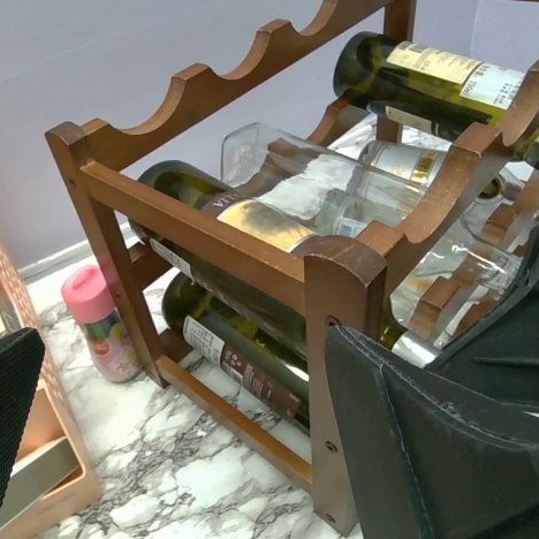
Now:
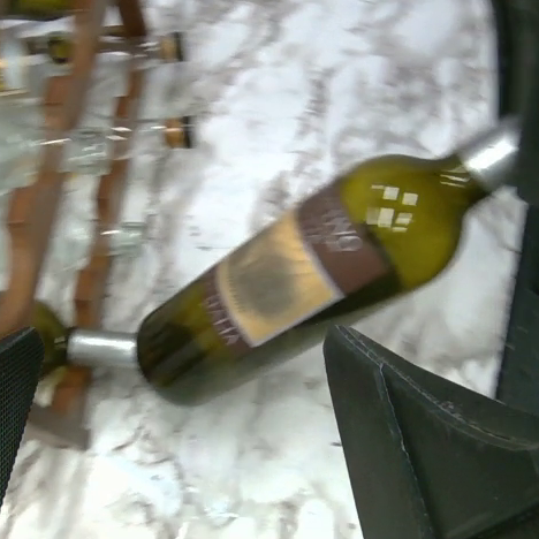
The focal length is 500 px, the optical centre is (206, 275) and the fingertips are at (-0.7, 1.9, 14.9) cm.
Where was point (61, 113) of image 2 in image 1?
[502, 235]
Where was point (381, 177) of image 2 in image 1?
out of view
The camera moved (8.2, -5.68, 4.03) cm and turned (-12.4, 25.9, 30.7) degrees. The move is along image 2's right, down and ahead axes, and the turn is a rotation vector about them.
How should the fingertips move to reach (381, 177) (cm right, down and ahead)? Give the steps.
In image 1: out of view, so can't triangulate
Depth ≈ 25.1 cm
Right of the camera = (x - centre x) × depth / focal length = (381 - 206) × 25.1 / 500 = 8.8 cm
Down from the camera = (y - centre y) × depth / focal length = (177 - 275) × 25.1 / 500 = -4.9 cm
From the fingertips = (right, down, depth) - fingertips = (8.8, -4.9, 25.1) - (-0.7, 1.9, 14.9) = (9.5, -6.8, 10.2) cm
Would the fingertips close on that exact spot? no
